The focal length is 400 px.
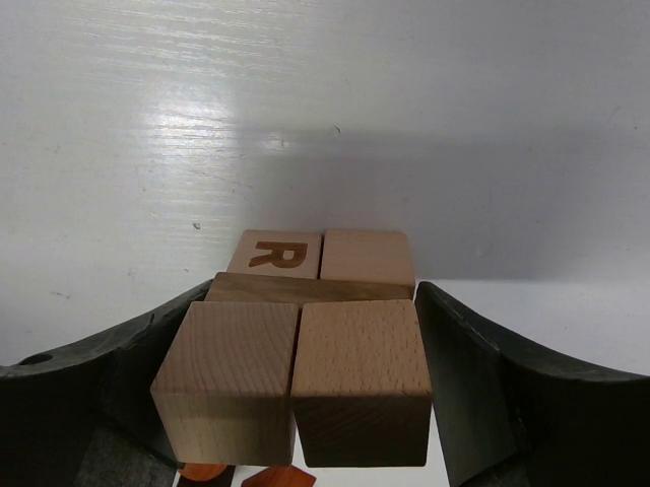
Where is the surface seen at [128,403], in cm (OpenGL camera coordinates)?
(-4.3, -3.4, -8.3)

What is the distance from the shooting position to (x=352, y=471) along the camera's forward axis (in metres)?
0.244

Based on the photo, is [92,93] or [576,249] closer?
[92,93]

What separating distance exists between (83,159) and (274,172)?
6.7cm

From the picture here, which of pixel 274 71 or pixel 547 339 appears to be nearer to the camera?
pixel 274 71

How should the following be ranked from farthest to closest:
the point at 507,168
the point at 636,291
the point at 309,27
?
the point at 636,291 → the point at 507,168 → the point at 309,27

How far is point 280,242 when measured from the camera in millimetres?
142

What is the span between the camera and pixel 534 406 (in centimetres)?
6.1

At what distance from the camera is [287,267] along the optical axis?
13.0cm

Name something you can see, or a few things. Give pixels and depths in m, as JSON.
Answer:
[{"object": "plain cube", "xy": [366, 257], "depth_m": 0.133}, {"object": "dark plank", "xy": [306, 289], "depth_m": 0.118}]

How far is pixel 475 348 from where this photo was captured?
0.287ft

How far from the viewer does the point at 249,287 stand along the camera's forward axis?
0.118 m

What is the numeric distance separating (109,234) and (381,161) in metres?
0.108

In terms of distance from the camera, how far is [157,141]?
0.132 m

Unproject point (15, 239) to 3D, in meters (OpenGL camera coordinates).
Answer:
(-0.126, 0.001, -0.157)

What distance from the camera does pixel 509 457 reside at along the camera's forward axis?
7.2 centimetres

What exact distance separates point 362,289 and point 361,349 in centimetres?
2.7

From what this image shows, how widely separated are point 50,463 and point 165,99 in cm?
10.1
